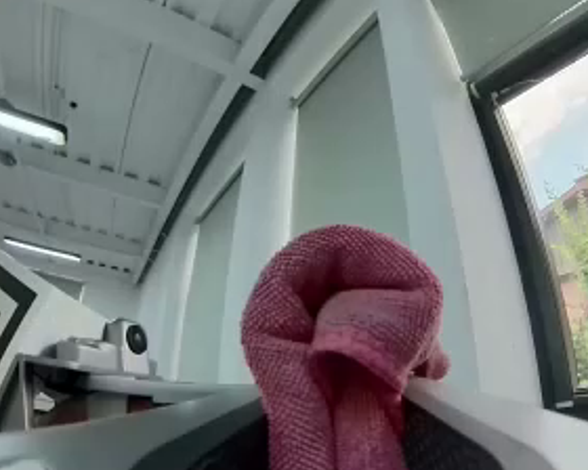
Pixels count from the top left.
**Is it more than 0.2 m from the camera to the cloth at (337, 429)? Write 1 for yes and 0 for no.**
0

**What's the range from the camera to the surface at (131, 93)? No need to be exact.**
2.1 m

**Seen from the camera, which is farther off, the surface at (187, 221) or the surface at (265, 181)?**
The surface at (187, 221)

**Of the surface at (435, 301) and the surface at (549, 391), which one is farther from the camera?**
The surface at (549, 391)

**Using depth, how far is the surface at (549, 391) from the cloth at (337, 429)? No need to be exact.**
0.6 m

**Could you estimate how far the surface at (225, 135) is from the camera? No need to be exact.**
2.3 m

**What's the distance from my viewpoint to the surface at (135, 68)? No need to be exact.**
1.9 m

